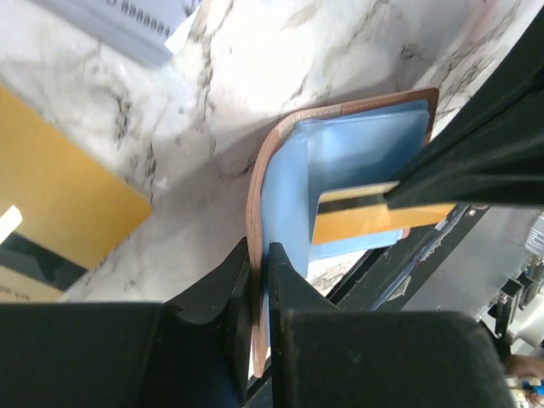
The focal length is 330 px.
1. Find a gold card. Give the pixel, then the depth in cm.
(365, 223), 18.4 centimetres
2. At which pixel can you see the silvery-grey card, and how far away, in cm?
(127, 21), 9.9 centimetres
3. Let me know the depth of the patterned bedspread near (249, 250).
This photo doesn't show any patterned bedspread.
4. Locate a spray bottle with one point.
No spray bottle in view, so I can't say.
